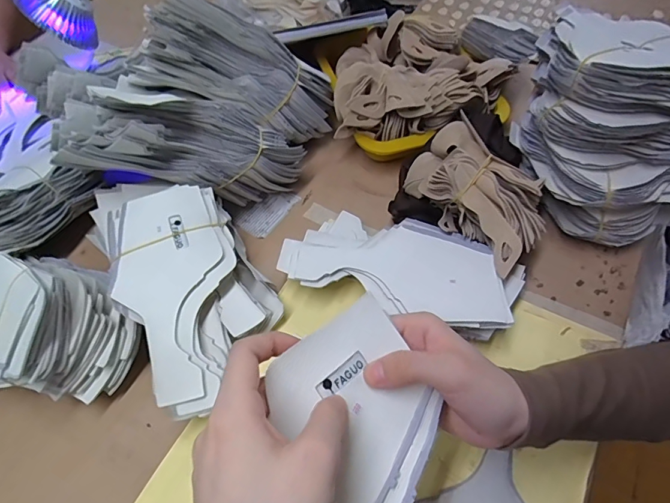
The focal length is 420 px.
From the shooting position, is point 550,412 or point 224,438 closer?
point 224,438

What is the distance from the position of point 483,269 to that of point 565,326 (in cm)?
10.1

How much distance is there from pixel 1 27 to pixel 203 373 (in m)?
0.729

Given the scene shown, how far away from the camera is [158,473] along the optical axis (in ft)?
1.176

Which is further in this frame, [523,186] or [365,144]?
[365,144]

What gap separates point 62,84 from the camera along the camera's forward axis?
1.293 feet

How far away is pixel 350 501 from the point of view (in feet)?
0.743

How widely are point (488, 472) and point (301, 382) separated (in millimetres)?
203

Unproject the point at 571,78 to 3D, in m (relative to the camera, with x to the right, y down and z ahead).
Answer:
(0.214, -0.156, 0.376)

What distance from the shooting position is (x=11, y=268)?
0.359 meters

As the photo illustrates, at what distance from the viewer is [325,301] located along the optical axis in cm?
43.0

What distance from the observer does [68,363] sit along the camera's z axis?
1.171ft

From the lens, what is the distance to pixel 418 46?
509 millimetres

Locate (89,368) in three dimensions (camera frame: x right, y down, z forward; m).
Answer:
(-0.218, 0.104, 0.368)

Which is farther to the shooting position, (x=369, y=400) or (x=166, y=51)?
(x=166, y=51)

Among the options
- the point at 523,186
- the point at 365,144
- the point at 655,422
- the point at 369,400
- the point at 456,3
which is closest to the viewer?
the point at 369,400

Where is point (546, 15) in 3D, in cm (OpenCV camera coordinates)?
(37.4, -41.7, 73.5)

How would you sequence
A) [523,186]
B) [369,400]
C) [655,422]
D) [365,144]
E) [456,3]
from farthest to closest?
[456,3] > [365,144] > [523,186] > [655,422] > [369,400]

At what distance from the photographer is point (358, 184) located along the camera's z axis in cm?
51.1

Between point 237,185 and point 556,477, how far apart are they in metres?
0.397

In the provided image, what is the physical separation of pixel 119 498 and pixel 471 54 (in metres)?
0.639

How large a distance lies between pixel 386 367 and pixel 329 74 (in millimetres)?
444

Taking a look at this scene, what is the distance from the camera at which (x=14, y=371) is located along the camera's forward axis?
332mm
